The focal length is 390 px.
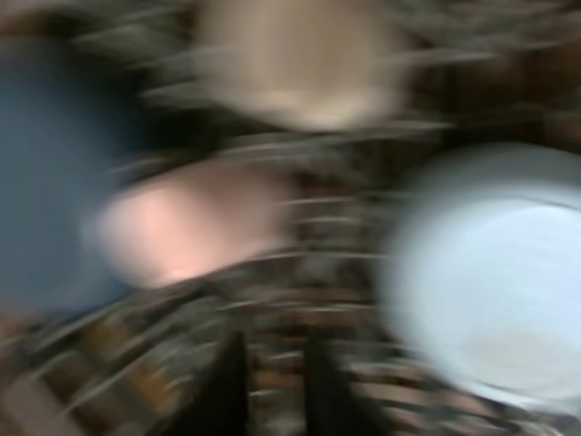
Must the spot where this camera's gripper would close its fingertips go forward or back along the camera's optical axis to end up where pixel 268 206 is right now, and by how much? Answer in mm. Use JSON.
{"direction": "forward", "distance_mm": 156}

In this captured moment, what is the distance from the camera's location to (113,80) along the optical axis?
0.255 m

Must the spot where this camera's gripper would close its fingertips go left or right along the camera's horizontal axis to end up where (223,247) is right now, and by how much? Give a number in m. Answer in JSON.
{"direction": "left", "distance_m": 0.032}

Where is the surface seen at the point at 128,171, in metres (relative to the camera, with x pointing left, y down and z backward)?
(0.097, -0.028, -0.231)

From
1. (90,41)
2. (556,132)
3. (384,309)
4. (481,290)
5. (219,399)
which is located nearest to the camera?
(219,399)

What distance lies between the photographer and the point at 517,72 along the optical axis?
8.51 inches

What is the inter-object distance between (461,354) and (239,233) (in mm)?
134

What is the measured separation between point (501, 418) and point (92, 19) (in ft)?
1.308

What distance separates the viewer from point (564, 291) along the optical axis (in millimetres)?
185

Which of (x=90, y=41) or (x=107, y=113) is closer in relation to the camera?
(x=107, y=113)

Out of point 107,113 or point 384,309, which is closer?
point 107,113

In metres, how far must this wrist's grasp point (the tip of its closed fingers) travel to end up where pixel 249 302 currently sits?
0.207

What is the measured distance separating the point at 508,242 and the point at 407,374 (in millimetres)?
128

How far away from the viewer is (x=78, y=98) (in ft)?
0.741

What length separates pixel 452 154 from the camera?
0.771 feet

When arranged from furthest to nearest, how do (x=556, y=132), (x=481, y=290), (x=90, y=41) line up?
1. (x=90, y=41)
2. (x=556, y=132)
3. (x=481, y=290)

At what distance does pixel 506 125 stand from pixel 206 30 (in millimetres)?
198

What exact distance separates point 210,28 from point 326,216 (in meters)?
0.151

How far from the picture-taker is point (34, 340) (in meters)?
0.322

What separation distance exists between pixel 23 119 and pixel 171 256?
0.385 feet

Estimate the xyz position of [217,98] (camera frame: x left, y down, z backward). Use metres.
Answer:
(0.052, -0.084, -0.273)

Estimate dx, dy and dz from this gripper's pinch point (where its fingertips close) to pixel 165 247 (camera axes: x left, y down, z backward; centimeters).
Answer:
(5.8, -1.9, -10.3)

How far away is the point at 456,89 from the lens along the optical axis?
0.742ft

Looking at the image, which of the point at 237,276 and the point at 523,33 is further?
the point at 237,276

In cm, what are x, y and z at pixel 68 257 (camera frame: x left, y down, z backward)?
(14.1, 2.5, -24.0)

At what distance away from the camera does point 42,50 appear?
242 mm

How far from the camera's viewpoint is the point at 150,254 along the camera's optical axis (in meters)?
0.202
